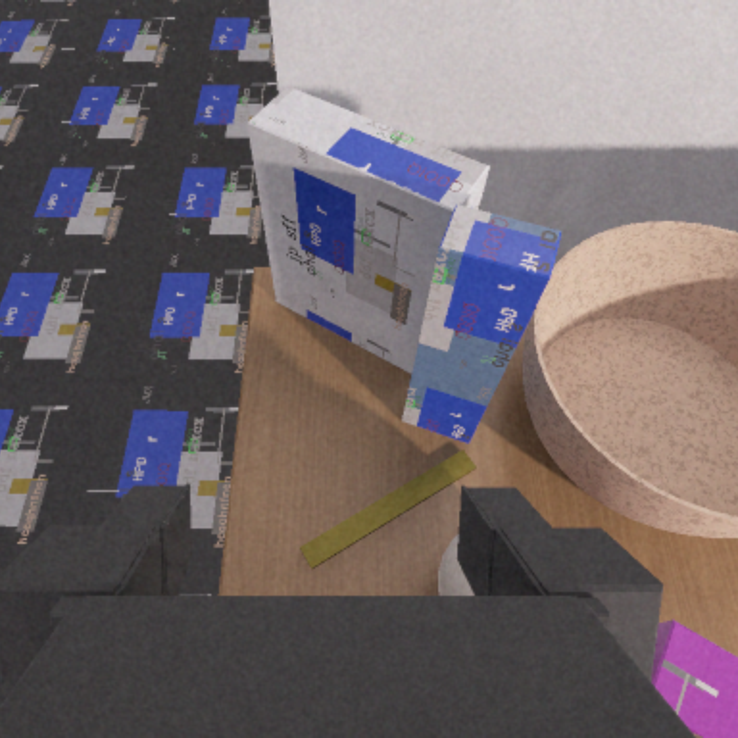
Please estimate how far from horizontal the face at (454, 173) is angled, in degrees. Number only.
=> 0
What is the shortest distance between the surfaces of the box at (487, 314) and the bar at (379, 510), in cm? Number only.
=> 0.6
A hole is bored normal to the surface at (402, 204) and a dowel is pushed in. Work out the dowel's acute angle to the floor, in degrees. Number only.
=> 0
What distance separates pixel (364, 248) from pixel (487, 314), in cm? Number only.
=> 8.8
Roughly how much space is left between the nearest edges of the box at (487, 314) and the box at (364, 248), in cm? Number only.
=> 0.8
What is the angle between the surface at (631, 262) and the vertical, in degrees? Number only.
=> 10
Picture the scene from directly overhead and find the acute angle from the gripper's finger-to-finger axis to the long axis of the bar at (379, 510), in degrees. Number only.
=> 30
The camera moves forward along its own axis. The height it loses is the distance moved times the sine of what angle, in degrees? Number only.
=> 60
